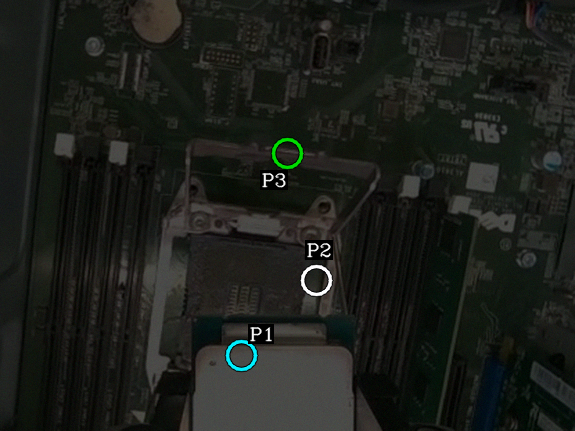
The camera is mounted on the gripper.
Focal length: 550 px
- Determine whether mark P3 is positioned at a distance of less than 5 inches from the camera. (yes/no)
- no
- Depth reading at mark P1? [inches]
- 5.6 inches
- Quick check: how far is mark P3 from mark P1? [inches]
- 4.2 inches
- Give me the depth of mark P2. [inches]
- 9.5 inches
